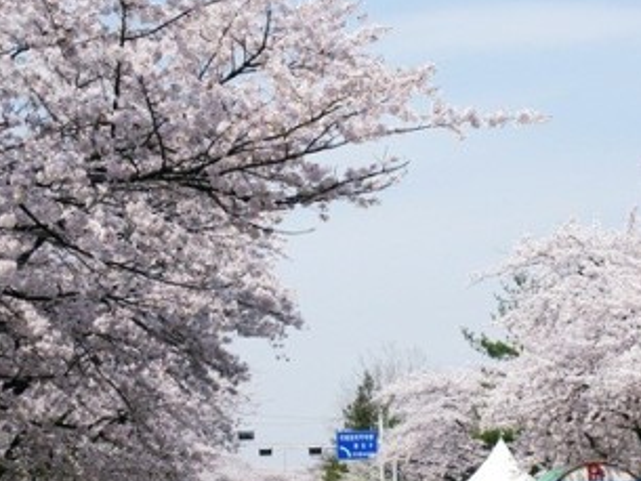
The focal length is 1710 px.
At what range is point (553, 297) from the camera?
42.1 m

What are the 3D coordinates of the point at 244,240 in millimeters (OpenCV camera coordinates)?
(-935, 1, 21227)

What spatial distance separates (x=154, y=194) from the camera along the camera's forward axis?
1517 centimetres

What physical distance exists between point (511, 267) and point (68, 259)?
2651cm

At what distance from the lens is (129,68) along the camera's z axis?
13.8 m

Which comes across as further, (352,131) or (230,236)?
(230,236)

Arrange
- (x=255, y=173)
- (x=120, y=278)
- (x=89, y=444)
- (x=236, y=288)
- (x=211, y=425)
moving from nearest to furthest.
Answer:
(x=255, y=173) → (x=120, y=278) → (x=236, y=288) → (x=89, y=444) → (x=211, y=425)

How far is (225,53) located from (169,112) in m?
1.73

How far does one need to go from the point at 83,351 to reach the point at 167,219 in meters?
7.22

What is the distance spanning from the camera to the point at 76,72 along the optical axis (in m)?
14.2

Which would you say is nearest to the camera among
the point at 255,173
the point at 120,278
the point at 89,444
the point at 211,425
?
the point at 255,173

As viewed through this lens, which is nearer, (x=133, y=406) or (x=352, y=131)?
(x=352, y=131)

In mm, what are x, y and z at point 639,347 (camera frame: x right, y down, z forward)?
(6102, 2048, 32352)

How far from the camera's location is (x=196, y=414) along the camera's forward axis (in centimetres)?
3993

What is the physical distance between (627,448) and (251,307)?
1965cm

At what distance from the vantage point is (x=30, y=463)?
118 ft

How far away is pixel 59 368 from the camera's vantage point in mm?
24109

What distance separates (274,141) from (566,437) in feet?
98.5

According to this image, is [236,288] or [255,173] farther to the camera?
[236,288]

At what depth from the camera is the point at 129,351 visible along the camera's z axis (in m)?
23.9

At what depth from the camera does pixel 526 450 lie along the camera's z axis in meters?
46.6

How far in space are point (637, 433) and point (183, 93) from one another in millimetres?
29557

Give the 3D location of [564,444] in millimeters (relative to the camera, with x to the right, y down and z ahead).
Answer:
(6187, 5177, 43050)
